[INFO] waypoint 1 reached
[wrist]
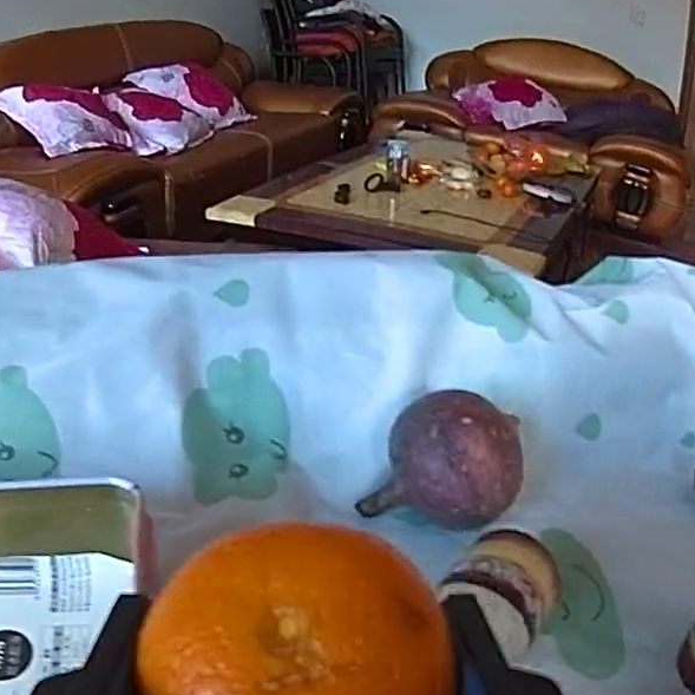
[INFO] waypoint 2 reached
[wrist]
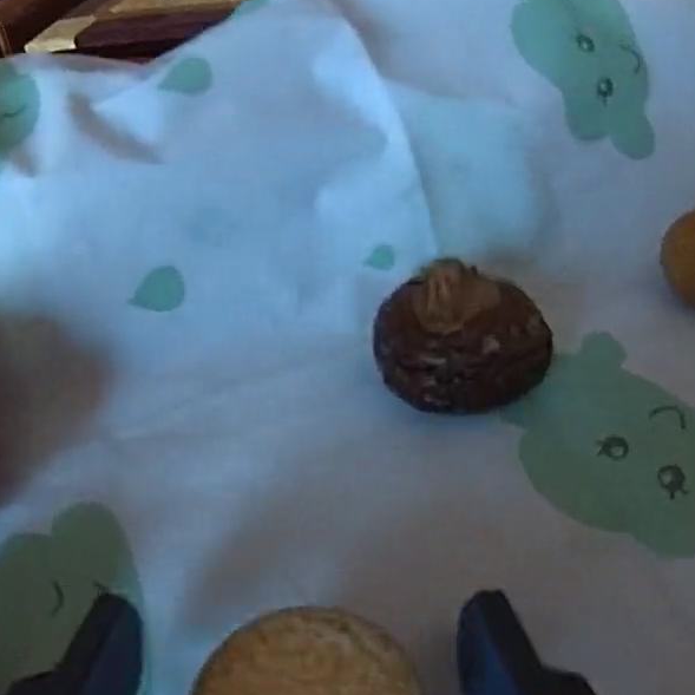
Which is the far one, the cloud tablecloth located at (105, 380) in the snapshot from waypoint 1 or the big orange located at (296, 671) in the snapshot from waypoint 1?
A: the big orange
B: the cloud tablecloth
B
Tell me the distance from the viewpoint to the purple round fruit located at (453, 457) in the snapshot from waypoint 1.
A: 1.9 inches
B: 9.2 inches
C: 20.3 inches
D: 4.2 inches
B
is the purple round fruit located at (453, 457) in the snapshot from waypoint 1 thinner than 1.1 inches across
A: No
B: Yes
A
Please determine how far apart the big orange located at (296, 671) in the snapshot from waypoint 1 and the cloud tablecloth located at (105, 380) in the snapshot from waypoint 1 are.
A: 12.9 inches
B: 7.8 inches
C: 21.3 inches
B
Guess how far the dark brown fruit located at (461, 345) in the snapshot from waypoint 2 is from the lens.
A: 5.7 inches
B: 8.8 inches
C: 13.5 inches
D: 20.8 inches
A
